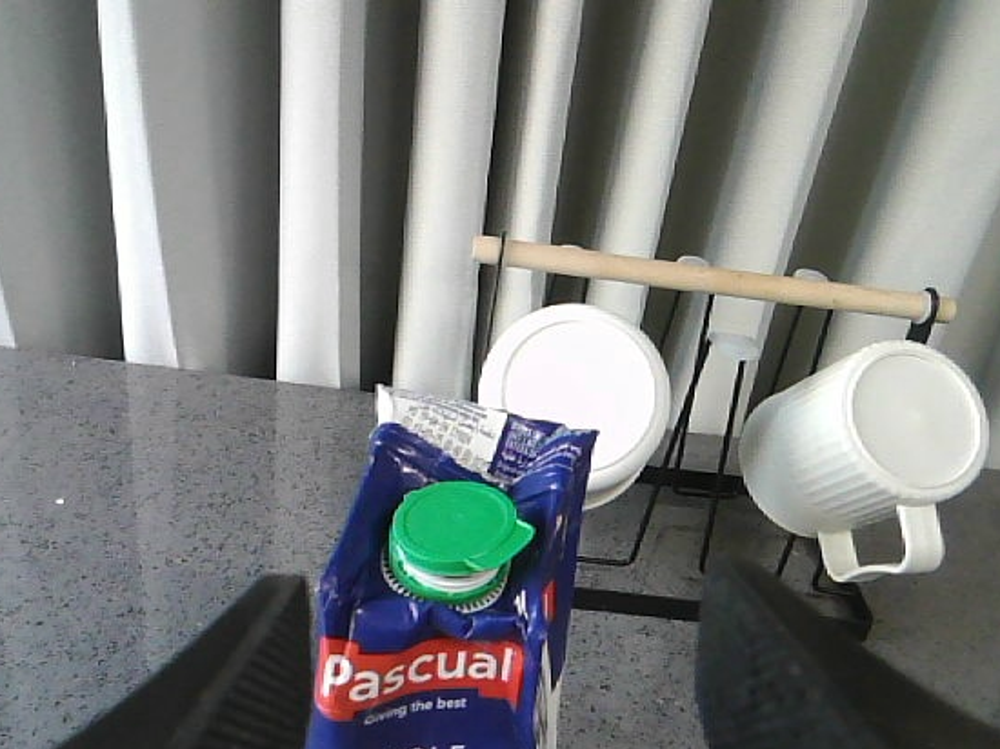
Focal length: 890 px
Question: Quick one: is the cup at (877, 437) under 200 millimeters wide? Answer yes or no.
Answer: Yes.

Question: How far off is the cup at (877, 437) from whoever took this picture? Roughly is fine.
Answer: 392 millimeters.

